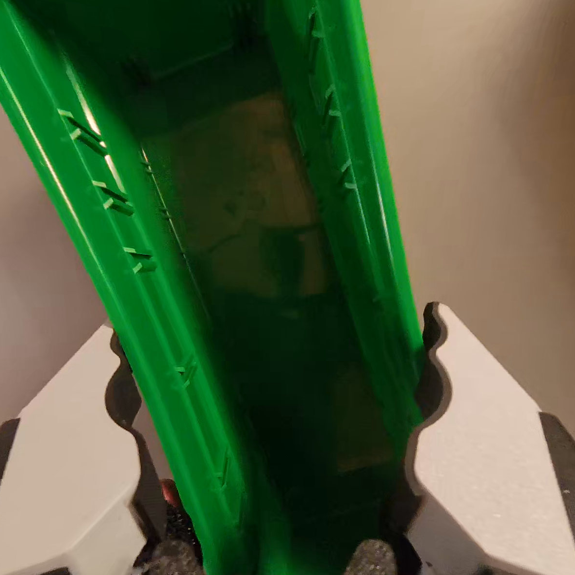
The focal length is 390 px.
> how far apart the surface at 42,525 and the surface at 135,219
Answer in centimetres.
11.9
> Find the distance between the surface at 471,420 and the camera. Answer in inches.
3.2
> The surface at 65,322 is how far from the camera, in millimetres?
233
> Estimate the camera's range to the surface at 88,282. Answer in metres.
0.229
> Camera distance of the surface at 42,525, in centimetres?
5.7
